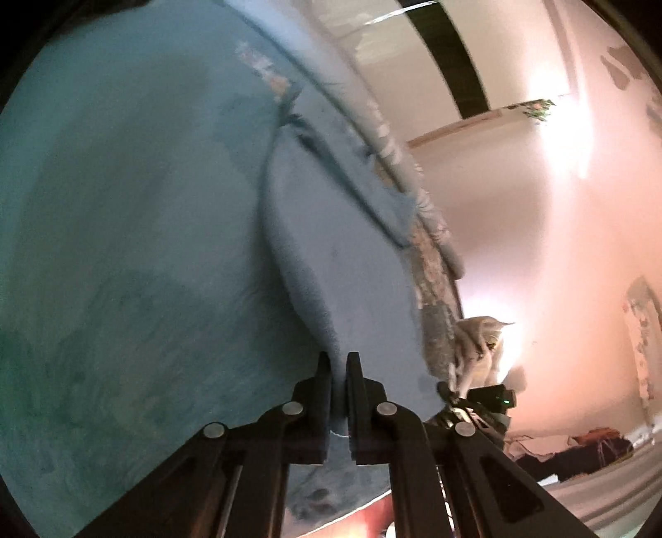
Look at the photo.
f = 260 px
I'd like the distance from the camera to point (463, 366). A rough figure will do.
~25in
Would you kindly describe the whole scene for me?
A gripper is positioned over a teal cover with a light blue piece of fabric lying on it. A pale flowered fabric runs along the far edge. Beyond it are a pinkish, brightly lit wall, a cat and some piled cloth.
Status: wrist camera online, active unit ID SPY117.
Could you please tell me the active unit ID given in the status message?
The active unit ID is SPY117.
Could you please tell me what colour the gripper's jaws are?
The gripper's jaws are black.
So is the light blue garment at pixel (331, 248) further from the camera than 20in, would you say?
No
How far is the teal cover at pixel (123, 248) located from the light blue garment at pixel (331, 248)? A rough figure will do.
~6in
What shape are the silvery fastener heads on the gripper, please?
Round, like small discs
